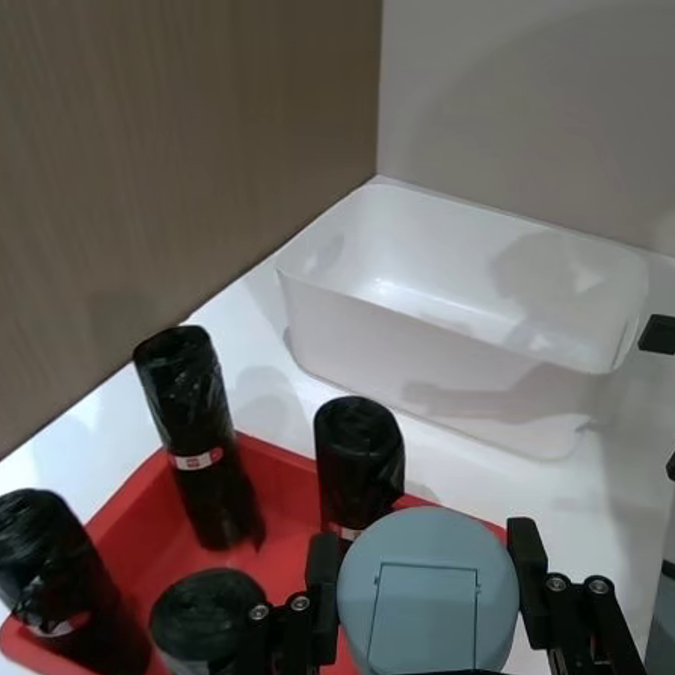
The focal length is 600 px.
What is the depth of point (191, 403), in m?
0.338
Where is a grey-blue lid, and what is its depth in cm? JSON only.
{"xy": [429, 582], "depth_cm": 16.1}
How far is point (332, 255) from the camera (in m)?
0.597
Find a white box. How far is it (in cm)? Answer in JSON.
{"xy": [485, 323], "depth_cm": 63.5}
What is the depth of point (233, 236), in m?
0.651
